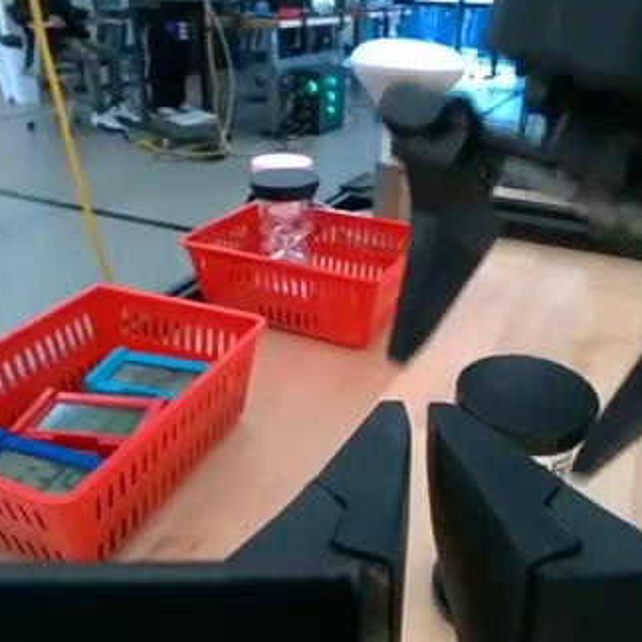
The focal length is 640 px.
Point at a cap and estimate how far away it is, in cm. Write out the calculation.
Position in the image: (528, 403)
Endpoints: (473, 361), (585, 435)
Span in the image = √((585 - 473)² + (435 - 361)²) = 134 px
Real span ≈ 4.3 cm
Depth = focal length · real span / span in the image = 640 · 4.3 / 134 = 20.5 cm
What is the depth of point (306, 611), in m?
0.036
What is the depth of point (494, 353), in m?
0.422
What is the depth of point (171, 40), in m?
3.811
